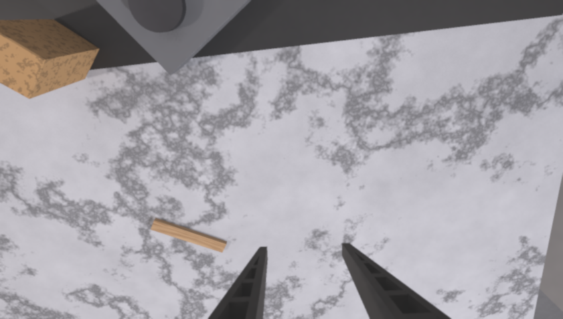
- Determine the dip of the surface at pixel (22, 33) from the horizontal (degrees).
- 90°
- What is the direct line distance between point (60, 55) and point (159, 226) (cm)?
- 18.0 cm
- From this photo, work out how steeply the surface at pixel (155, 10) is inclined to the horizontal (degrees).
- 0°
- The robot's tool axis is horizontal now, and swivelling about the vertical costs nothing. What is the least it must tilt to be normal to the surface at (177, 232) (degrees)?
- 90°
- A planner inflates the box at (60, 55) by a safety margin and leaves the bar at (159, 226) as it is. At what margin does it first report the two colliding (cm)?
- 14.4 cm
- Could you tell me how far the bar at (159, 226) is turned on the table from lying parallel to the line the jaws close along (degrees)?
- 28°
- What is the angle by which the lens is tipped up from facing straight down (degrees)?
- 25°
